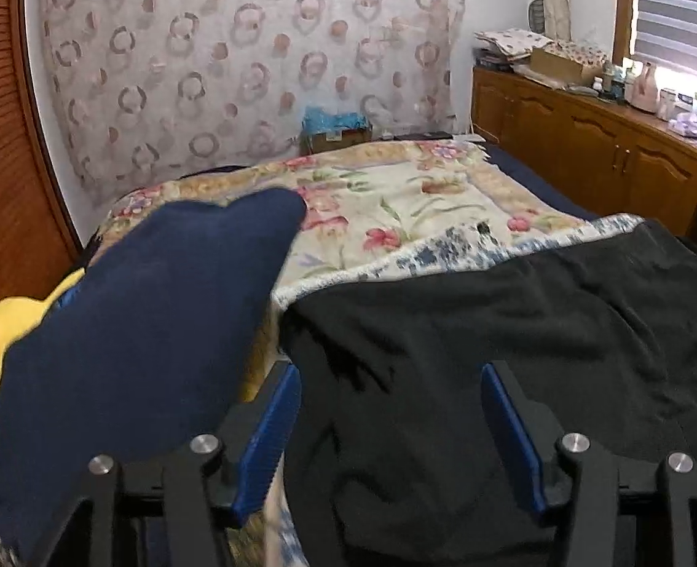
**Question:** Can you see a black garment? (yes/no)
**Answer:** Yes

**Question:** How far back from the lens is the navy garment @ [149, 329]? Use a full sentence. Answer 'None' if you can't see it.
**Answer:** From the viewpoint of this photo, the navy garment @ [149, 329] is 17.3 centimetres away.

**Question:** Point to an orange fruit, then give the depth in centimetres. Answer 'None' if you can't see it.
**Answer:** None

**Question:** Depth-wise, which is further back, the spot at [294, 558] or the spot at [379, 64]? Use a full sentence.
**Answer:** Between the spot at [294, 558] and the spot at [379, 64], the more distant from the lens is the spot at [379, 64].

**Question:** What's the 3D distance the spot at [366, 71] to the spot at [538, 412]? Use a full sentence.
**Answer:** The distance from the spot at [366, 71] to the spot at [538, 412] is 206.0 centimetres.

